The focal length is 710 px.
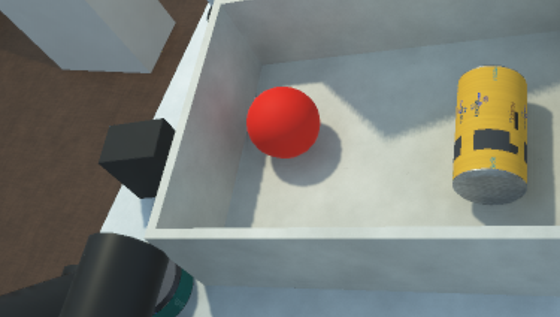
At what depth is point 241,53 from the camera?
0.843 meters

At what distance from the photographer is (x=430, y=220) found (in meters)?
0.694

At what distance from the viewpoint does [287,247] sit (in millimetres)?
626

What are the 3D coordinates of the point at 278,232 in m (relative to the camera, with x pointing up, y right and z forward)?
(-0.063, -0.001, 0.615)

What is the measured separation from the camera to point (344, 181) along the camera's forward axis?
75.6 centimetres

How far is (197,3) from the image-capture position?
249.5 centimetres

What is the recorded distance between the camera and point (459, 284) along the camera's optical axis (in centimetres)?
63.1

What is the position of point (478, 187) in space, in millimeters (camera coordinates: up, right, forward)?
(-26, 181, 646)

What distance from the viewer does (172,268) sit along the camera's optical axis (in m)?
0.749

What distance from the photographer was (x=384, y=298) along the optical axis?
2.218 ft

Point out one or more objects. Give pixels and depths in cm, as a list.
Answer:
- can (490, 135): 63.9 cm

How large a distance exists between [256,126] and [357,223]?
14.7 cm
